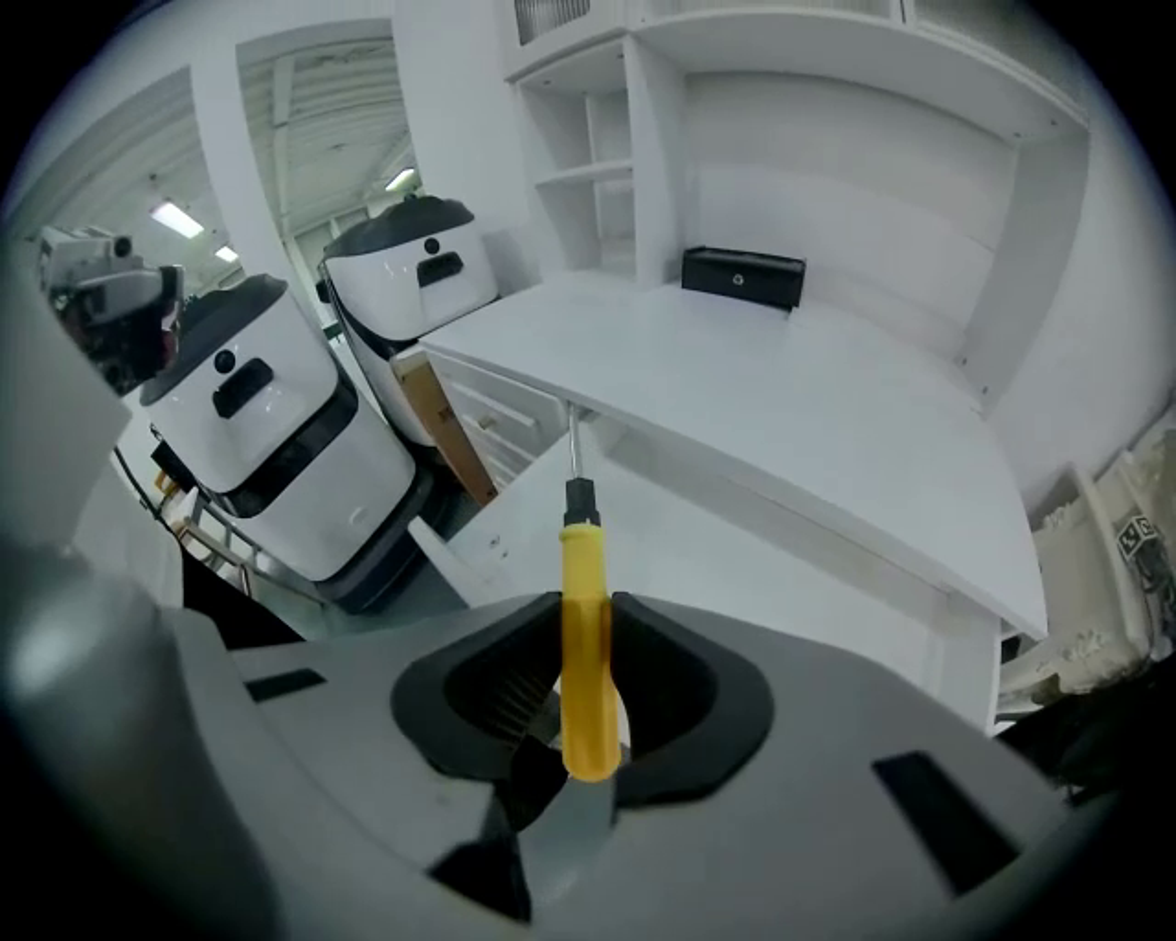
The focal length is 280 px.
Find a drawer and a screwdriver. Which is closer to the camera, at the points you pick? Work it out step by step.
Drawer: pixel (735, 550), depth ≈ 27.5 cm
Screwdriver: pixel (585, 633), depth ≈ 10.0 cm
Compare the depths: 10.0 < 27.5
Closer: screwdriver
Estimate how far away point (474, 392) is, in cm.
45.0
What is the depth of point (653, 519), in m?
0.311
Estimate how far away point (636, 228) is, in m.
0.414
